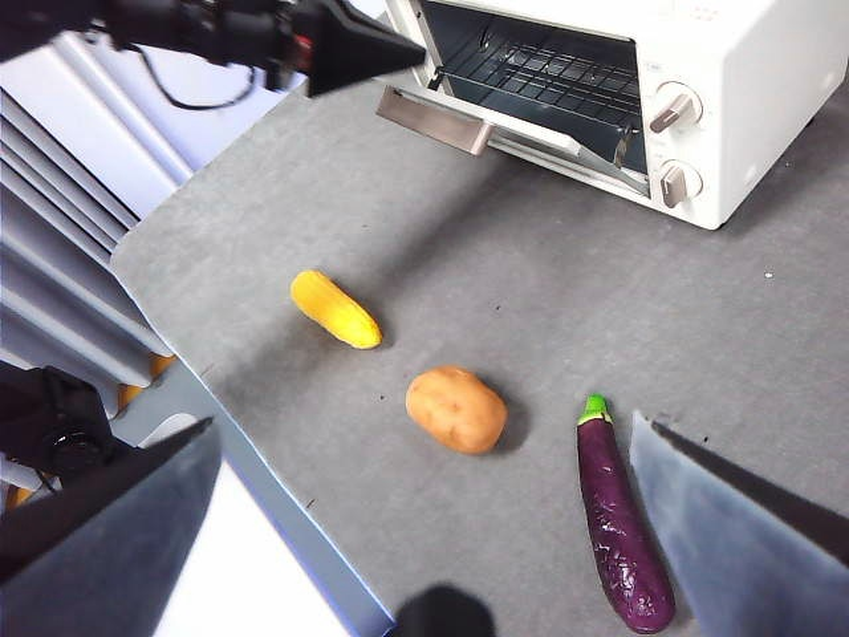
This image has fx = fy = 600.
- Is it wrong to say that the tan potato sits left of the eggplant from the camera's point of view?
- No
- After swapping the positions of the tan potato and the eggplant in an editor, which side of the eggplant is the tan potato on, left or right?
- Right
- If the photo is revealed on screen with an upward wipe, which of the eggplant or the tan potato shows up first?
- The eggplant
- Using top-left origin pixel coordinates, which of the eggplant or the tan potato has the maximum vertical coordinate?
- The eggplant
